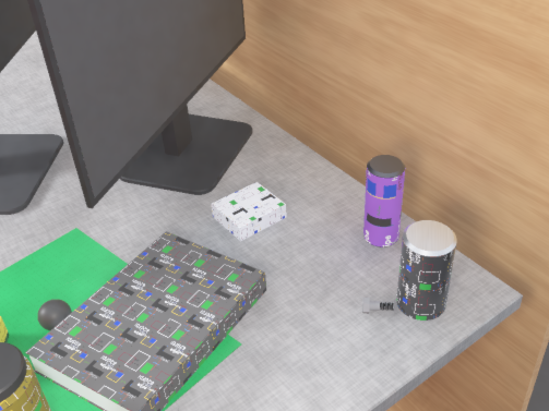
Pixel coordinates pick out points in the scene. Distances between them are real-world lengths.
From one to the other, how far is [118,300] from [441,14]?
578 millimetres

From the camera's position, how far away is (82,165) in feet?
2.82

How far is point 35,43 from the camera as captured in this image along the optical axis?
5.075ft

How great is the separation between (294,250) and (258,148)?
27.6 centimetres

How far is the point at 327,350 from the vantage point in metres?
0.81

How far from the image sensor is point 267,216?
3.229 ft

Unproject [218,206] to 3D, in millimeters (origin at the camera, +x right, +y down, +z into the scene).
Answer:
(-83, 2, 998)

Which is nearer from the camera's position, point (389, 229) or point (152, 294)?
point (152, 294)

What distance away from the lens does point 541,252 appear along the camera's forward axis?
910 millimetres

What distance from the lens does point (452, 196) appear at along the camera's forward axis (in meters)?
1.02

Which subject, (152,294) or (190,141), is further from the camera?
(190,141)

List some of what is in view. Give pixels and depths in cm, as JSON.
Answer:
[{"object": "can", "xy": [383, 200], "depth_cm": 88.8}, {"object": "jar", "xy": [0, 407], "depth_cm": 64.3}]

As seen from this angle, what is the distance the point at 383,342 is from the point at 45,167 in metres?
0.65

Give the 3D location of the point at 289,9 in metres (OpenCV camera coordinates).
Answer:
(0.028, -0.358, 1.188)

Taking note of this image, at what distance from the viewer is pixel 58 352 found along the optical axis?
2.575 feet

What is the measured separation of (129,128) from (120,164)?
53mm

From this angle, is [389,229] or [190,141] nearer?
[389,229]

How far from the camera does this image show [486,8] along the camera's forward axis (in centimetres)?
82.1
